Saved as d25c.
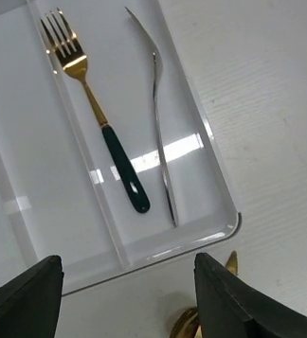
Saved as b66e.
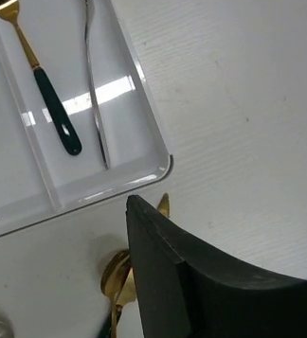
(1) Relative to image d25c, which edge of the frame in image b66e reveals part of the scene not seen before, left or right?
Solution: right
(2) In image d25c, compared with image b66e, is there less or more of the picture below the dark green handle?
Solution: less
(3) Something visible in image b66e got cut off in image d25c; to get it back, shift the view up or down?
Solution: down
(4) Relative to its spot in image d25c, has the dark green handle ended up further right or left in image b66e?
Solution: left
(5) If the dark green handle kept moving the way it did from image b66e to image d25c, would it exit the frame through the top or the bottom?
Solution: the bottom
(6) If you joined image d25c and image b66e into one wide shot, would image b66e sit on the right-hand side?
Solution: yes
